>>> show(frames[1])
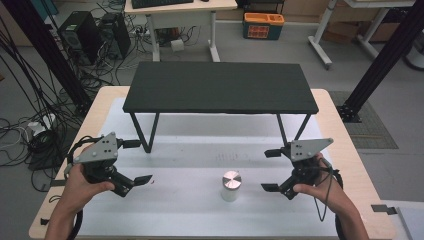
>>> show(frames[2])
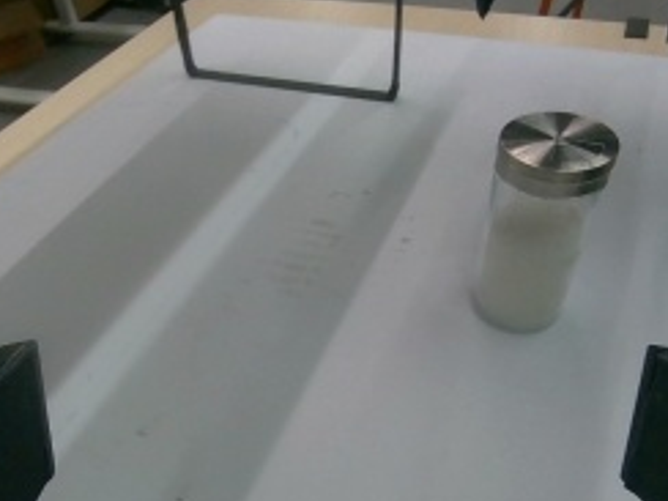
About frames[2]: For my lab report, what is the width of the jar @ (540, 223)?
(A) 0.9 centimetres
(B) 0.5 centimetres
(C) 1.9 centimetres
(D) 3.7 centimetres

D

